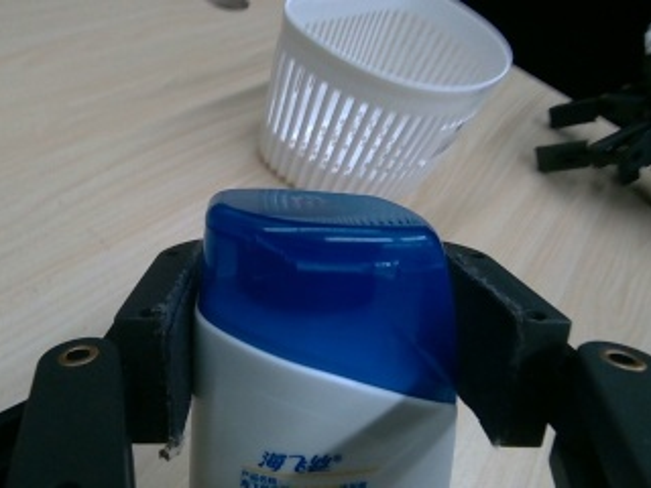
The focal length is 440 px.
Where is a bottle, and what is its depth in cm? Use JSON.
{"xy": [324, 411], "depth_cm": 7.5}
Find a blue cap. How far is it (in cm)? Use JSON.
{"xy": [326, 285], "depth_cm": 7.5}
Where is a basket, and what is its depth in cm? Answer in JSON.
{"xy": [428, 45], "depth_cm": 33.1}
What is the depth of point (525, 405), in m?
0.072
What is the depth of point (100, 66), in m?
0.334
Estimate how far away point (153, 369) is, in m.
0.070
